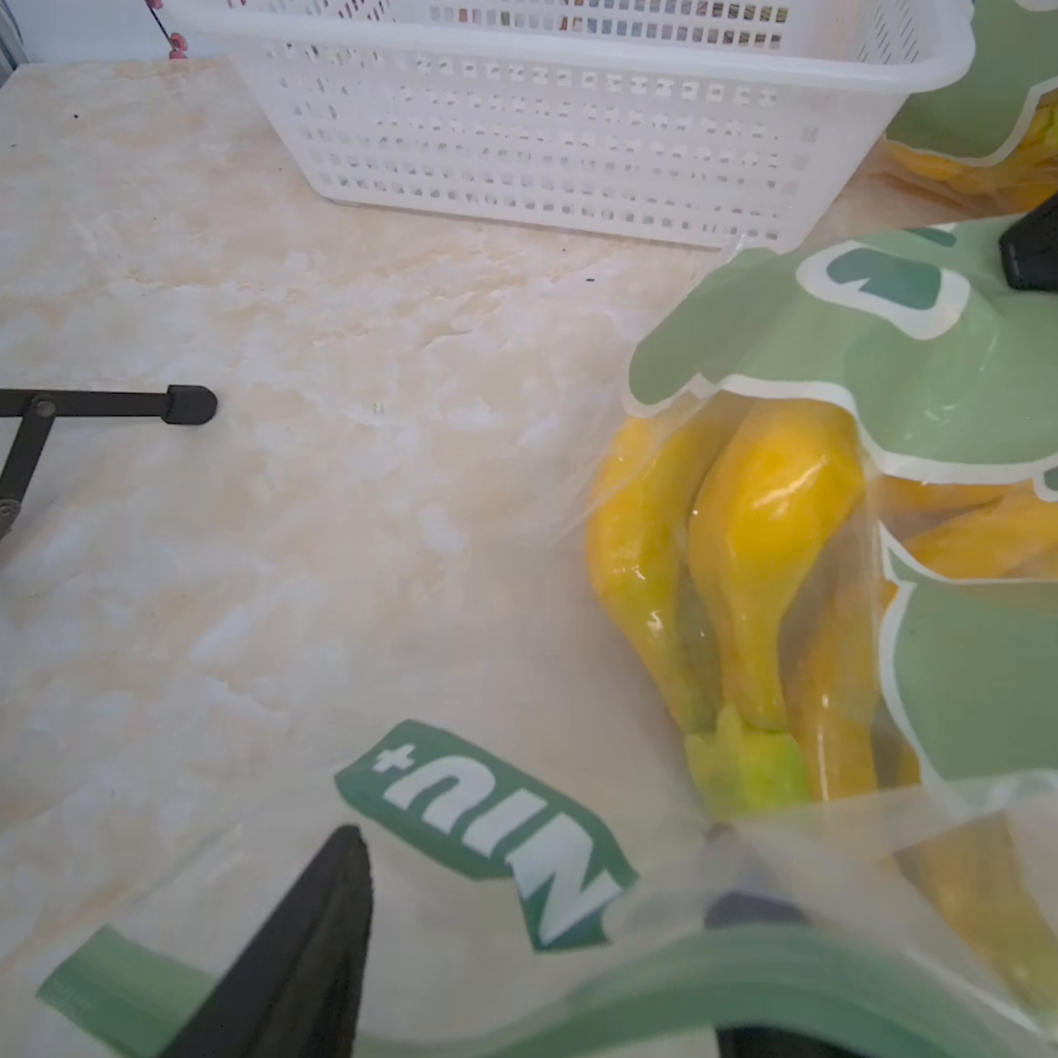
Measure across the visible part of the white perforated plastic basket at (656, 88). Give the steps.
Real size: about 28.4 cm
Edge pixels: (252, 91), (916, 91)
Apparent size = 916 - 252 = 664 px
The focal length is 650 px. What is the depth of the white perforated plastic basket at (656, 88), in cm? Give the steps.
Distance from the camera = focal length * real size / apparent size = 650 * 28.4 / 664 = 27.8 cm
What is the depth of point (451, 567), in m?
0.252
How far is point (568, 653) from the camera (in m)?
0.232
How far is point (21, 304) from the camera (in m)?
0.339
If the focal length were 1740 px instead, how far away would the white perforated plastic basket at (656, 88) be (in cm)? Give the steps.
Distance from the camera = focal length * real size / apparent size = 1740 * 28.4 / 664 = 74.4 cm
